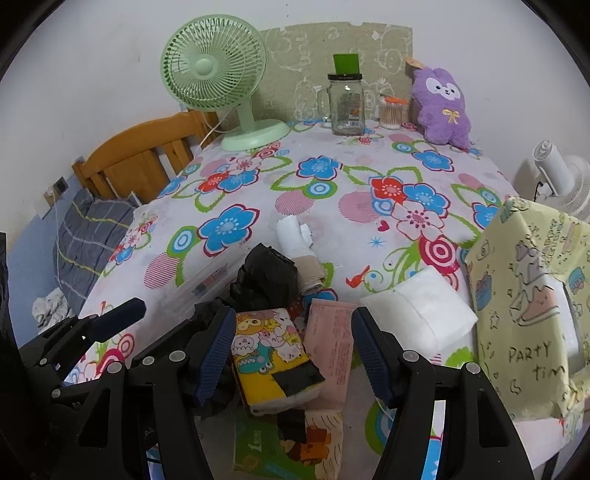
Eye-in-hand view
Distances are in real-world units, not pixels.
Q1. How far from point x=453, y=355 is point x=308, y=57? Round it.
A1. My estimate is 64 centimeters.

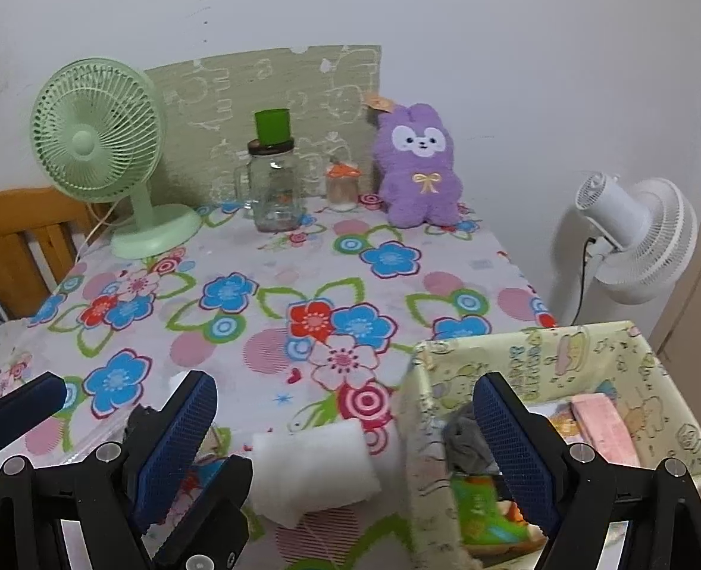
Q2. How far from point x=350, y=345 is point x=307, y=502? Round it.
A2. My estimate is 18 centimeters.

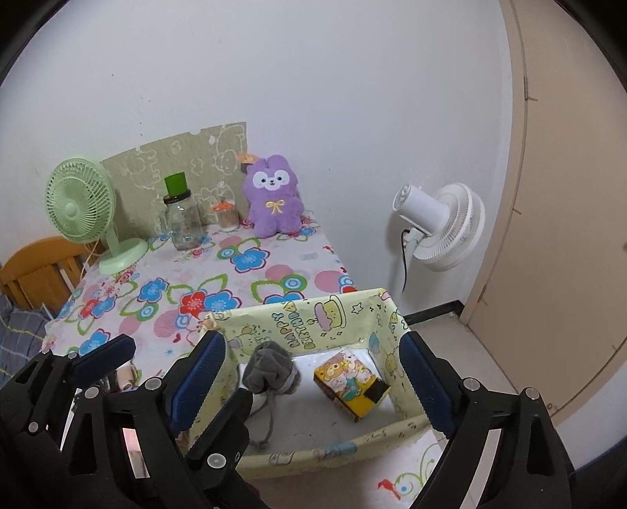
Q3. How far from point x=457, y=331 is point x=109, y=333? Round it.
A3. My estimate is 150 centimeters.

